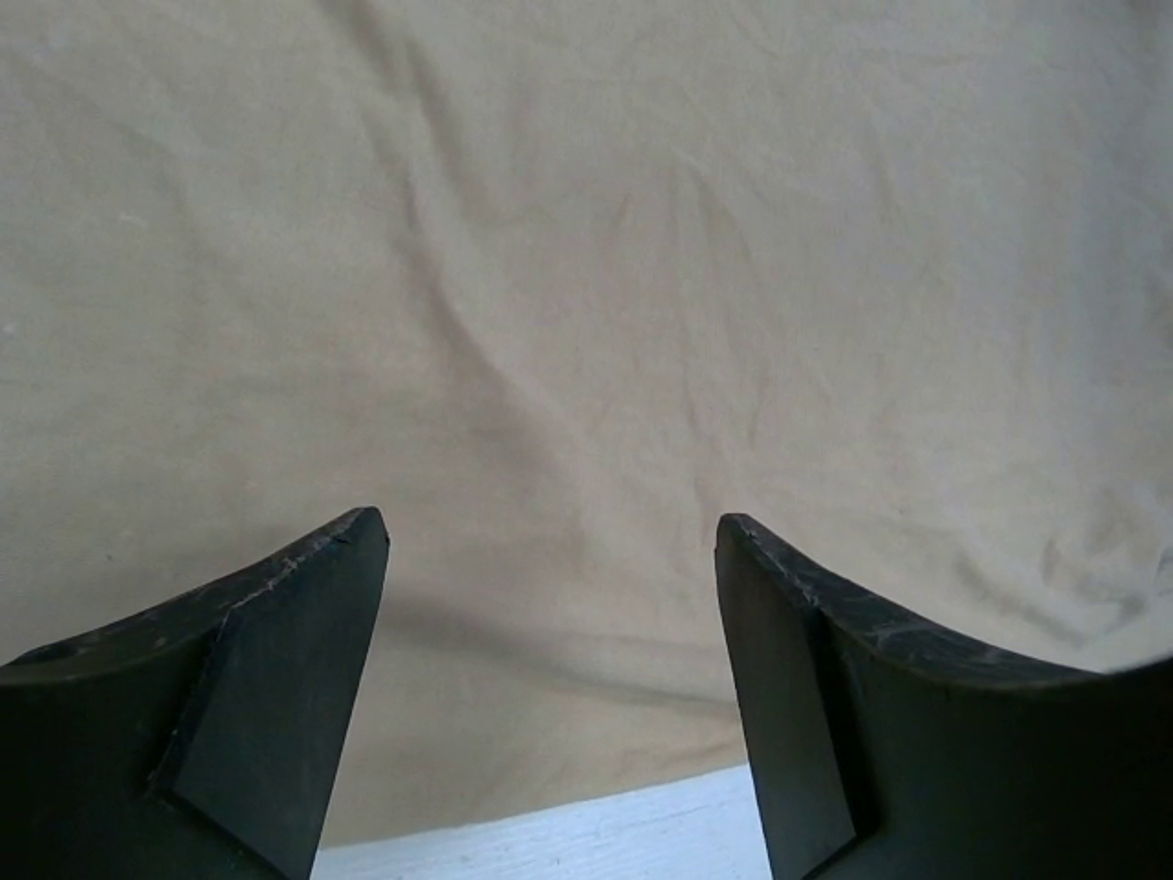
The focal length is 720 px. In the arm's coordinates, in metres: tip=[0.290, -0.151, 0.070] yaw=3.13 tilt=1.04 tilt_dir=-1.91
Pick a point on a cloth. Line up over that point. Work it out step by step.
Cloth: pixel (559, 283)
Where the gripper would land: (459, 519)
Gap right in the image ≈ 0.029 m
Gap up in the image ≈ 0.069 m
Image right, in the arm's axes = (cos(yaw), sin(yaw)) = (cos(3.13), sin(3.13)) = (-1.000, 0.012)
Image up, in the arm's axes = (-sin(yaw), cos(yaw)) = (-0.012, -1.000)
Move = gap right * image right + gap up * image up = 0.029 * (-1.000, 0.012) + 0.069 * (-0.012, -1.000) = (-0.030, -0.069) m
New position = tip + move = (0.290, -0.151) + (-0.030, -0.069) = (0.260, -0.220) m
Length of the move = sqrt((-0.030)^2 + (-0.069)^2) = 0.075 m
Lined up already (within 0.02 m)? 0.075 >= 0.02, so no
